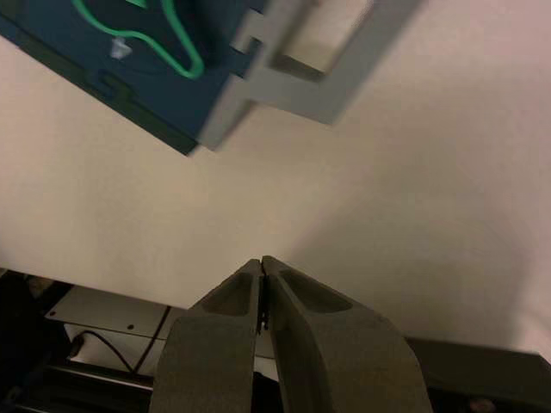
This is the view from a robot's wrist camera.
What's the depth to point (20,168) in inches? 12.2 inches.
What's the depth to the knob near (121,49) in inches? 6.0 inches.
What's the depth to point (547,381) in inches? 7.7 inches.
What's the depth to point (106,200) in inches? 12.2 inches.
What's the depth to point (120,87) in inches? 6.3 inches.
